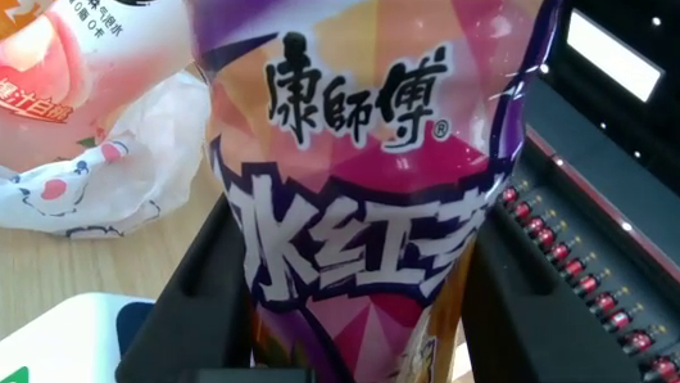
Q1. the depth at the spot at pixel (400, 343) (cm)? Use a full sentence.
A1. Along the camera's viewing axis, the spot at pixel (400, 343) is 8.2 centimeters out.

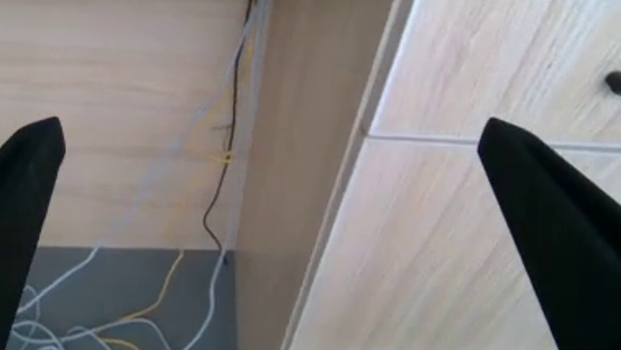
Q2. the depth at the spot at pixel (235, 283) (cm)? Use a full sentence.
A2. Along the camera's viewing axis, the spot at pixel (235, 283) is 119.1 centimeters out.

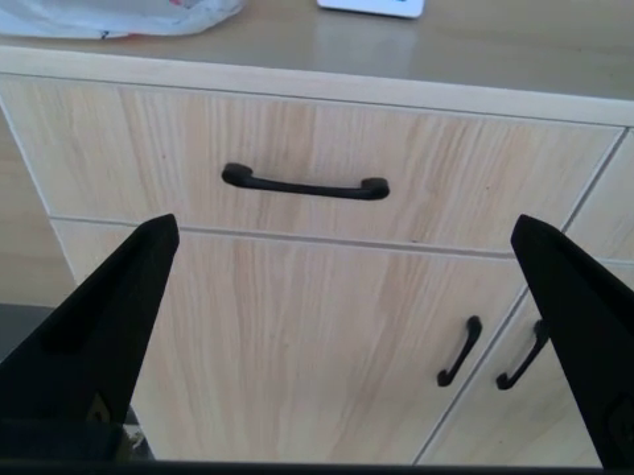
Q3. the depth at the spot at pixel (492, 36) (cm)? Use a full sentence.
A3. Along the camera's viewing axis, the spot at pixel (492, 36) is 39.1 centimeters out.

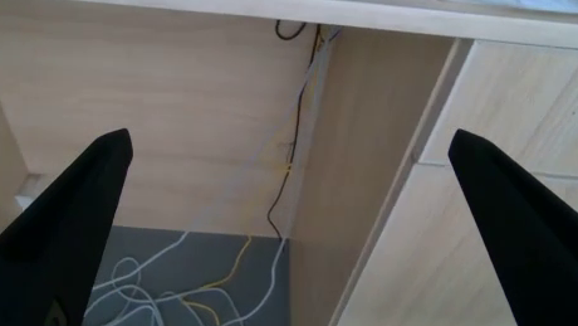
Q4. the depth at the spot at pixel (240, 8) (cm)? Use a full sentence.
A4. Along the camera's viewing axis, the spot at pixel (240, 8) is 30.5 centimeters out.

